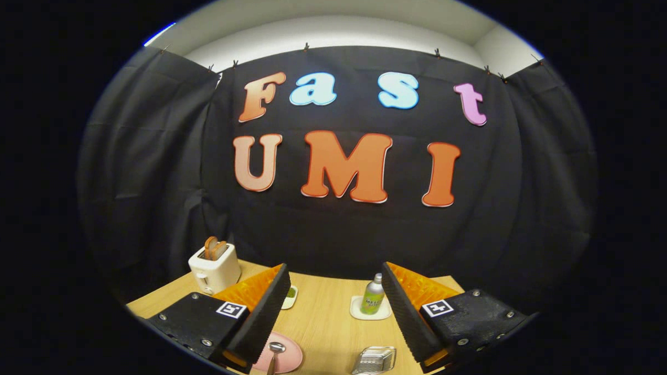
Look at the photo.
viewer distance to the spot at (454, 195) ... 64.5 centimetres
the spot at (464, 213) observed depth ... 63.8 centimetres
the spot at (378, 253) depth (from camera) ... 73.4 centimetres
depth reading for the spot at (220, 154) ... 89.6 centimetres
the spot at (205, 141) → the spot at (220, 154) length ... 17.9 centimetres
